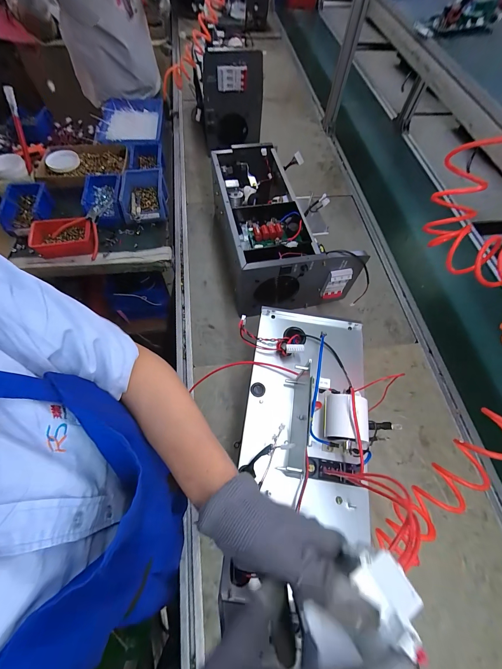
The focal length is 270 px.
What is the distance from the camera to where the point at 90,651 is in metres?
0.221

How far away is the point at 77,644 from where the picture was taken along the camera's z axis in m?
0.208

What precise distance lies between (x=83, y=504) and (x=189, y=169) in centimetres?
108.0

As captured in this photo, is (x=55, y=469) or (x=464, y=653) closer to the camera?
(x=55, y=469)

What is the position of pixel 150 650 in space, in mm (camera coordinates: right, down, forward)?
(-251, 790, 678)

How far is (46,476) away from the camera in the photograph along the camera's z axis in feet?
0.646

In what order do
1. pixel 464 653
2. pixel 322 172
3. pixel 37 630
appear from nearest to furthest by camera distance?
pixel 37 630 < pixel 464 653 < pixel 322 172

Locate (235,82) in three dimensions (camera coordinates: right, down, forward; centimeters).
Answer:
(-4.7, -78.4, 84.3)

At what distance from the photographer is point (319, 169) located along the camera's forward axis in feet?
3.393

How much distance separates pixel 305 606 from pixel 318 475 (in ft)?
0.694

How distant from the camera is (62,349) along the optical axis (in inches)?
9.09

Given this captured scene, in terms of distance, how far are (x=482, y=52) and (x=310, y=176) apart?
50.7 centimetres

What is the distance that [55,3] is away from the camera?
0.920m

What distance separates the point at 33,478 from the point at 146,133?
48.23 inches

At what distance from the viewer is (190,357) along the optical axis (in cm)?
69.4

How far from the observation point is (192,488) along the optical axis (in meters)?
0.249

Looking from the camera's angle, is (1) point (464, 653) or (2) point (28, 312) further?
(1) point (464, 653)

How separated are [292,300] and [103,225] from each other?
2.024 ft

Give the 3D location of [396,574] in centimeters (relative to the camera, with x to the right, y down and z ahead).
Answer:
(10.7, 17.7, 20.0)

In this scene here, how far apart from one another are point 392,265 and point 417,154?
2.319 feet

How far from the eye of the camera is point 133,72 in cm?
114.7

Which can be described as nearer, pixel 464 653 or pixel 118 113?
pixel 464 653

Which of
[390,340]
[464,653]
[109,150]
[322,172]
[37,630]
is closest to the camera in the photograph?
[37,630]
